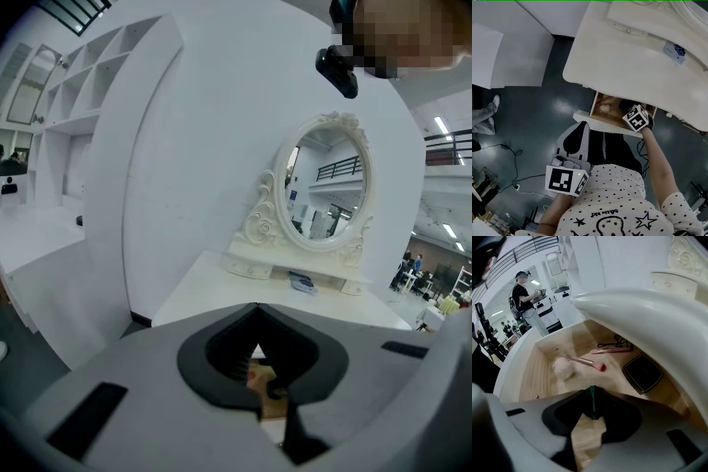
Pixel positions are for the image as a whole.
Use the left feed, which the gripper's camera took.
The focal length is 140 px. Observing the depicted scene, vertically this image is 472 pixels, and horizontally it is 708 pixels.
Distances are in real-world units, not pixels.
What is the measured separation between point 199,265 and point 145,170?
545 millimetres

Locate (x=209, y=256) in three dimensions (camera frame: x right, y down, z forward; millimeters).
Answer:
(-120, 94, 633)

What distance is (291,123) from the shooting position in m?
0.501

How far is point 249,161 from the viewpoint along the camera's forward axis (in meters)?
0.568

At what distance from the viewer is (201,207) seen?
639 mm

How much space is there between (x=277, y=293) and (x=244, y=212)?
1.221ft

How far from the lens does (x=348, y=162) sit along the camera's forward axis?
20.57 inches

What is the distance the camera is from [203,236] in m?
0.673

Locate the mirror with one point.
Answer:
(323, 189)

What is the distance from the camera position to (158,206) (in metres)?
0.655

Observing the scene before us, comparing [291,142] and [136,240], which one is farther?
[136,240]

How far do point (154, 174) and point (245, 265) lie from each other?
61.0 centimetres

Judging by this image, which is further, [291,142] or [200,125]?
[200,125]

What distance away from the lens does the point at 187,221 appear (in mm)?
662

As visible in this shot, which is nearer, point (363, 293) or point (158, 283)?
point (363, 293)

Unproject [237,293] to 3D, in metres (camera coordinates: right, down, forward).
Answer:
(0.001, 0.182, 0.432)

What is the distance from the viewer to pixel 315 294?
0.487 metres

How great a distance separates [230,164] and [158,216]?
1.400 ft
